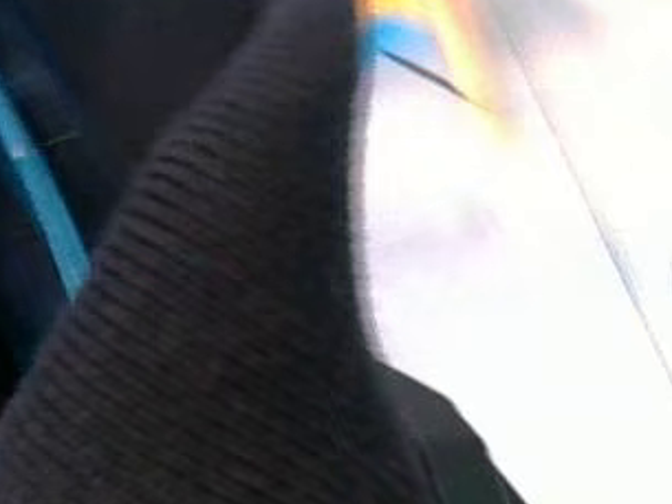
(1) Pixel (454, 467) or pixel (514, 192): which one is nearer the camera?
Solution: pixel (454, 467)
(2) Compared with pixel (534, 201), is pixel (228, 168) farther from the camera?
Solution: nope
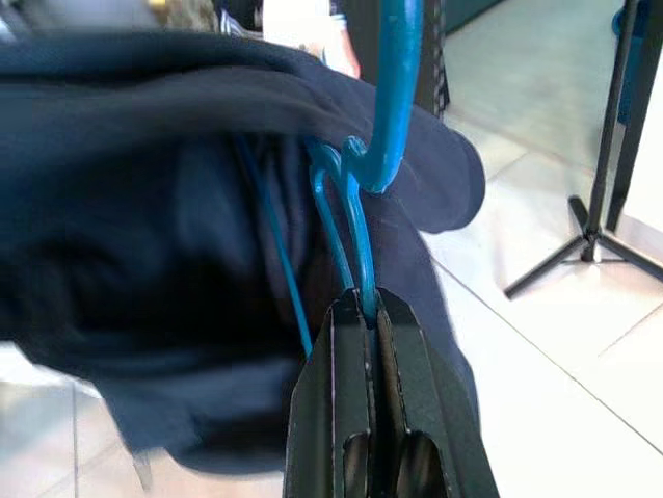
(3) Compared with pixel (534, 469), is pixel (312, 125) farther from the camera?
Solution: nope
